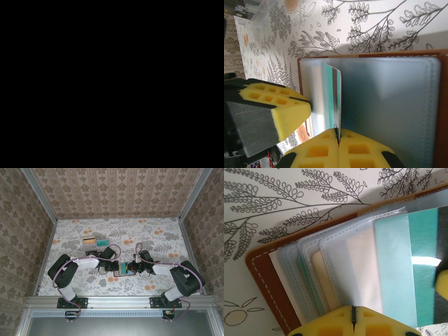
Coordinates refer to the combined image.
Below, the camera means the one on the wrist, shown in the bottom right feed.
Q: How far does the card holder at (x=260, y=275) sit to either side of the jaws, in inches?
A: Left 1.7 inches.
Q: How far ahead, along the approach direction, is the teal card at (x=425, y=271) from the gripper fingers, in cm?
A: 1.6 centimetres.
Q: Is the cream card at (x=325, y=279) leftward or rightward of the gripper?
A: Left.
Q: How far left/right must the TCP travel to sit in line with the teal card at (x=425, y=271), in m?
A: Right 0.044 metres.
